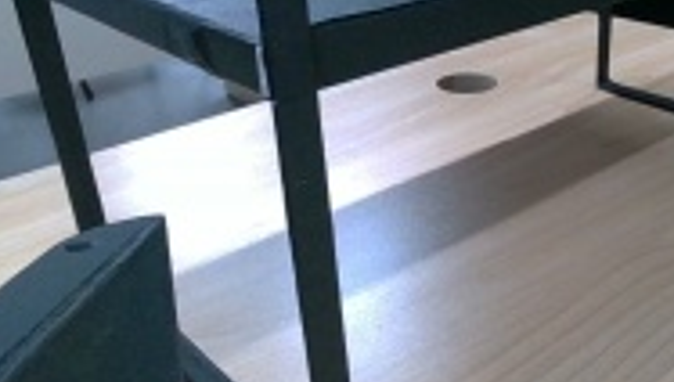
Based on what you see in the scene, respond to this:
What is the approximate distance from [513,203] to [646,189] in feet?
0.251

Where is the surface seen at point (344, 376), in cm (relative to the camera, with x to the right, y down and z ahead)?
(0.3, 5.2, 21.9)

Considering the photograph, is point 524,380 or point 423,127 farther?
point 423,127

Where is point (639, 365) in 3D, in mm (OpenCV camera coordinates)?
(116, 67, 287)

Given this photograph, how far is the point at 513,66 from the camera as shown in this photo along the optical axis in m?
0.624

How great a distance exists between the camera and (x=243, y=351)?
32.4 cm

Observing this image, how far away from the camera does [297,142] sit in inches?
7.26

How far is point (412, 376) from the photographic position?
0.296 metres

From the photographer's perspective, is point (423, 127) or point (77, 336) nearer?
point (77, 336)

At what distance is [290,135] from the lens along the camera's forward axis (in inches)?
7.20

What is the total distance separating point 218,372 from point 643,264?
0.194m

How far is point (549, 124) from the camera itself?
0.510 m

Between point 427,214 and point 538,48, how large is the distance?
31.2 cm

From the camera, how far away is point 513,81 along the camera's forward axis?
0.587 metres

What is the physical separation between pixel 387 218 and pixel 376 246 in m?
0.030

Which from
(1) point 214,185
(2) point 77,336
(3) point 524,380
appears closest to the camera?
(2) point 77,336

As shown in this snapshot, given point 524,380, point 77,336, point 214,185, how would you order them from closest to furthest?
1. point 77,336
2. point 524,380
3. point 214,185

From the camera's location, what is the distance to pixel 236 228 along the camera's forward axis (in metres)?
0.420

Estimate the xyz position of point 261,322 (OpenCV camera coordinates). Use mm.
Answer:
(-31, 56, 340)

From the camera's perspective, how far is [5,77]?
55.18 inches

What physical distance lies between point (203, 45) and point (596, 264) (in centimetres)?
22.9

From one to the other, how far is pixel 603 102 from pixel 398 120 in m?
0.150
